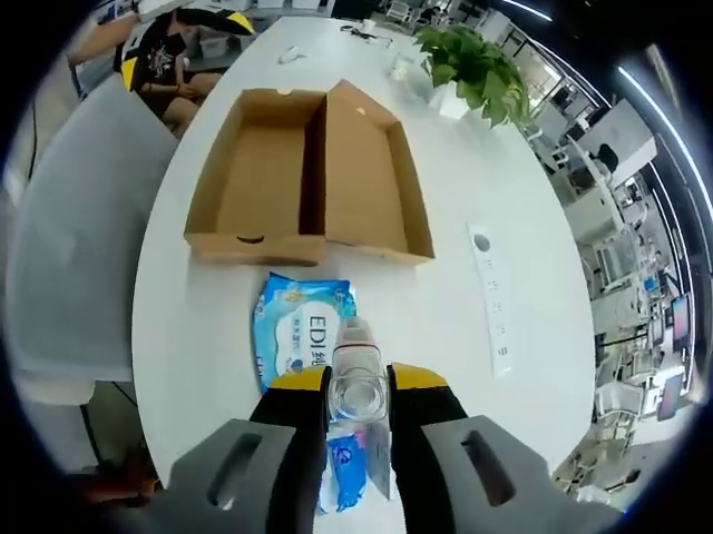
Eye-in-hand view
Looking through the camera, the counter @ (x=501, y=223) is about 18.1 inches away.
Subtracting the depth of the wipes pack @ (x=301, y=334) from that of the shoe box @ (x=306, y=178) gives 4.2 inches.
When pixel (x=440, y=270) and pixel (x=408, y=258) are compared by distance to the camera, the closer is pixel (x=408, y=258).
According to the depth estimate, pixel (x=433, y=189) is 16.8 inches from the camera.
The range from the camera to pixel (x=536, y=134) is 64.1 inches.
